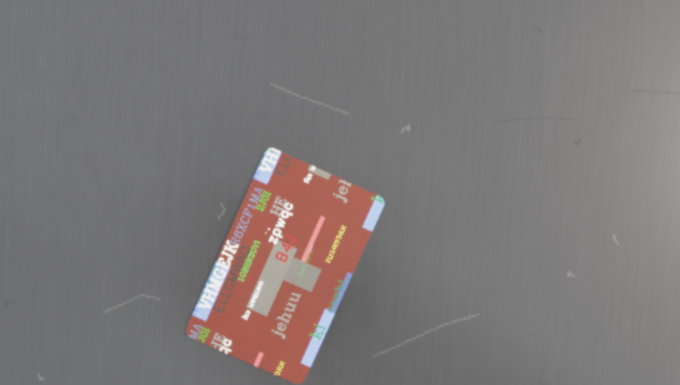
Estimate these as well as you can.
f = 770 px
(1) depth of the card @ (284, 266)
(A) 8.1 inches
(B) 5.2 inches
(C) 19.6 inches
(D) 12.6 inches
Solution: (D) 12.6 inches
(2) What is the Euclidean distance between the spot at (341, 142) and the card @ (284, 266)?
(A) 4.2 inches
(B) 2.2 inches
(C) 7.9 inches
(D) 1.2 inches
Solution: (B) 2.2 inches
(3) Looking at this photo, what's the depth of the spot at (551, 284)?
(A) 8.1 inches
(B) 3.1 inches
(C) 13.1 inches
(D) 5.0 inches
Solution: (C) 13.1 inches
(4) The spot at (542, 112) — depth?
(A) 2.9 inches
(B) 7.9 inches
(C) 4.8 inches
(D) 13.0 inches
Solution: (D) 13.0 inches
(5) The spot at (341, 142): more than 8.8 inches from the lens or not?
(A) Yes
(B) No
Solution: (A) Yes
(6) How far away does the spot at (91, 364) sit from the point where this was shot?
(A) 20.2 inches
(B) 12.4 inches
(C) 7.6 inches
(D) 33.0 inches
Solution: (B) 12.4 inches
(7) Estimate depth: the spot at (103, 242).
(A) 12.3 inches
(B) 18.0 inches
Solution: (A) 12.3 inches
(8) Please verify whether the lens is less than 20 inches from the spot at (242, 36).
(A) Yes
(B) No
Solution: (A) Yes
